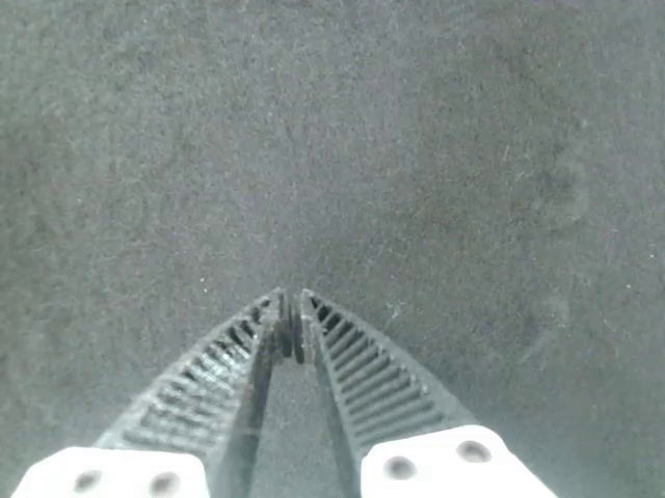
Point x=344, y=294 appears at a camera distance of 14.6 cm.
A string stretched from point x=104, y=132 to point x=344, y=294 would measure 8.5 cm.
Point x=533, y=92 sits 15.8 cm from the camera.
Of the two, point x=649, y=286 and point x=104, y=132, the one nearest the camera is point x=104, y=132.
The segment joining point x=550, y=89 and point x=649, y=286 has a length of 7.5 cm.
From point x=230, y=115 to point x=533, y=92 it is 10.0 cm.
